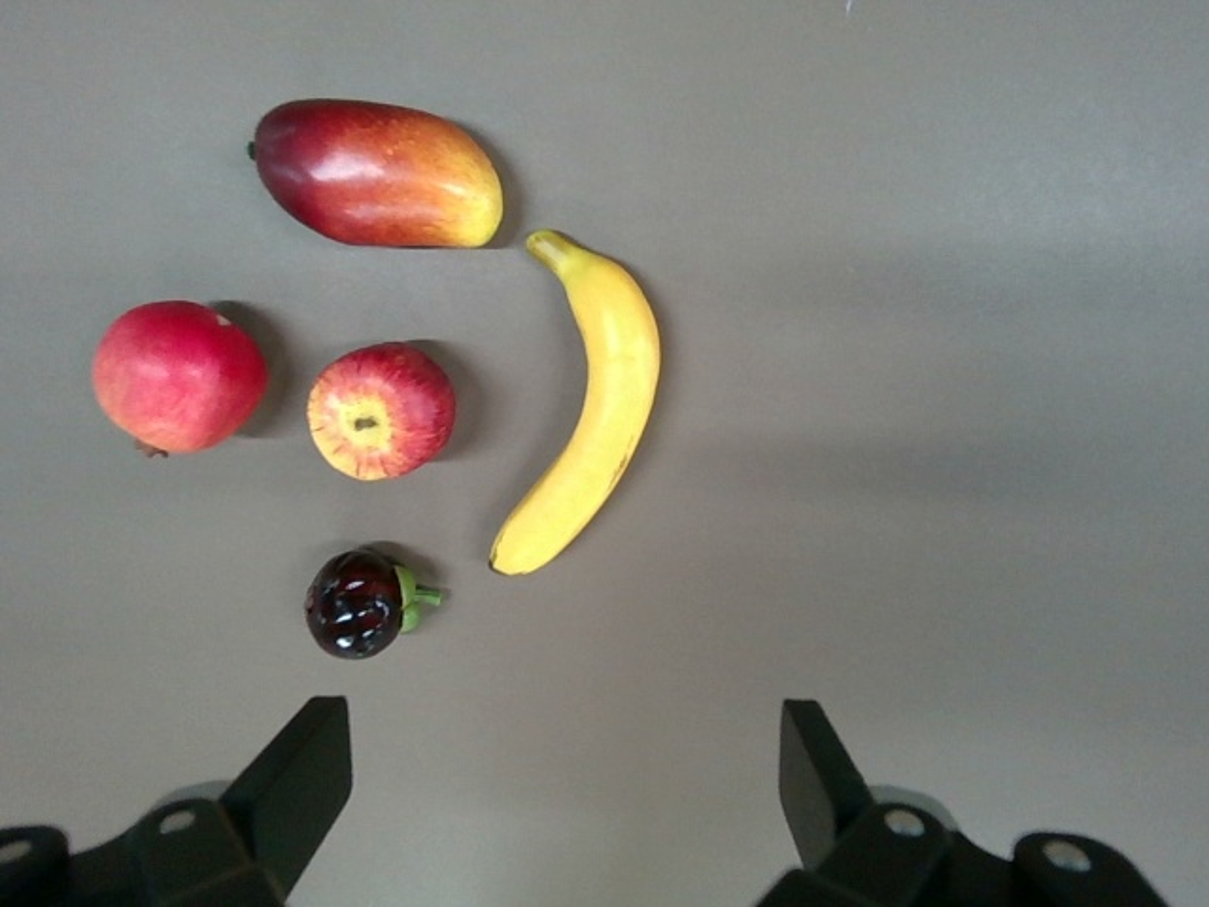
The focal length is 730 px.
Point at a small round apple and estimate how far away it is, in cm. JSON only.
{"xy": [380, 407], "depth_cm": 36.0}
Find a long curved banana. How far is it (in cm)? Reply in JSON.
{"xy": [614, 320], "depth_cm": 36.6}
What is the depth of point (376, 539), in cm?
45.0
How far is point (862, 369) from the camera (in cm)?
39.9
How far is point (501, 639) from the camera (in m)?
0.465
